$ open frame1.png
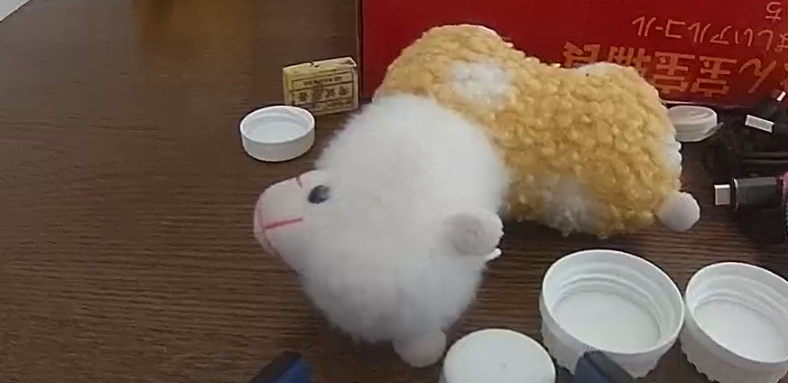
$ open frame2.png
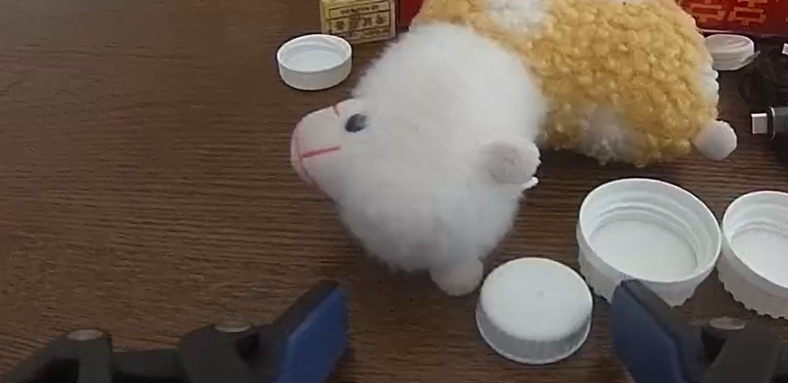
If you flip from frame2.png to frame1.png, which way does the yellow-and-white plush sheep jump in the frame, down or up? Down
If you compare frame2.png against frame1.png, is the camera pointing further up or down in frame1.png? Up
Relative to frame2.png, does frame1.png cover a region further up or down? Up
